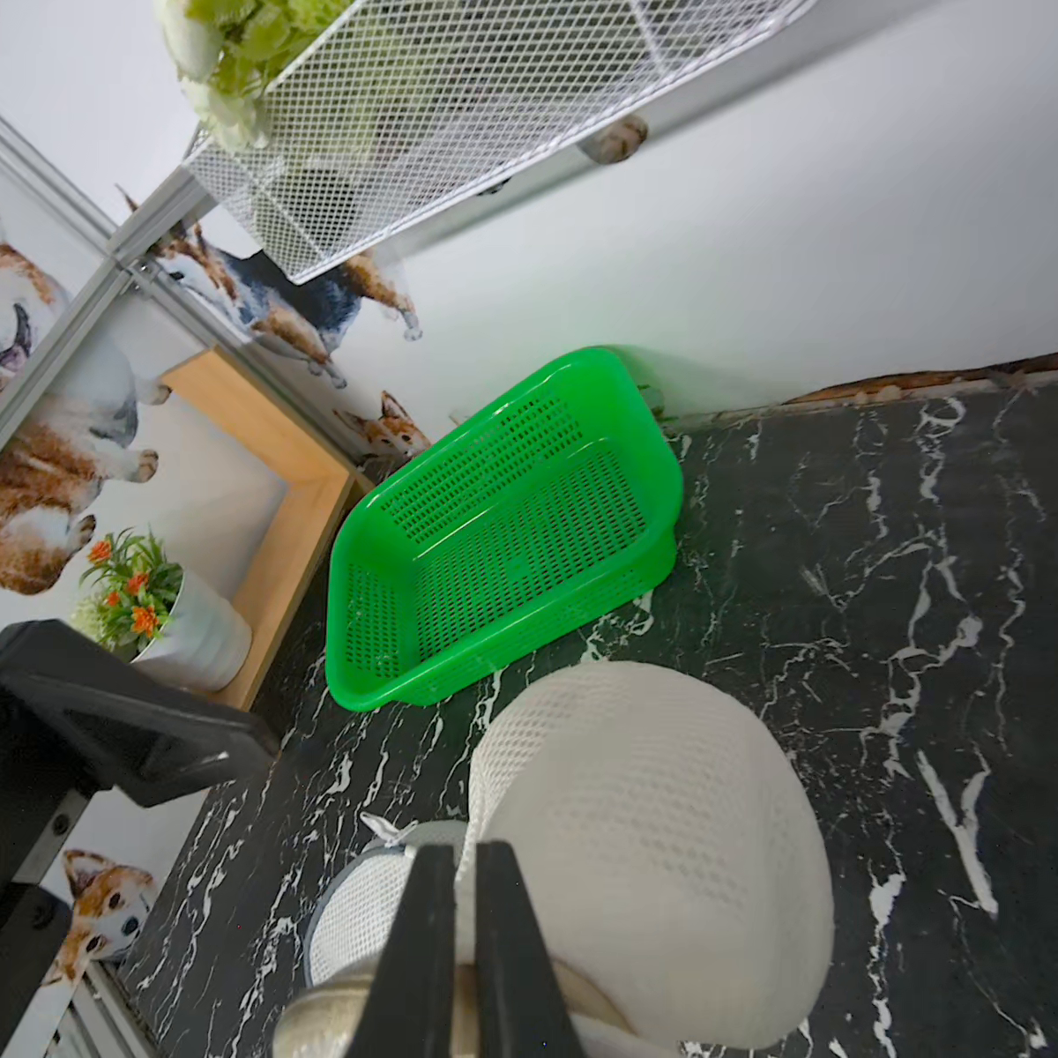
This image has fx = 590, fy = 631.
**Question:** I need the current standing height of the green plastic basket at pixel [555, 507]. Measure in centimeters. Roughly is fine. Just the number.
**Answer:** 10

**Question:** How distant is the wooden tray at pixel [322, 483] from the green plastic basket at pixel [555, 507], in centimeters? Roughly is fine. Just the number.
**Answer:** 37

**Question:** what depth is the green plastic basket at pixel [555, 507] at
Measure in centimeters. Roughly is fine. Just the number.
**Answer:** 65

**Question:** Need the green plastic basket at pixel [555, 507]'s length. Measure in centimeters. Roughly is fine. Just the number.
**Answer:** 38

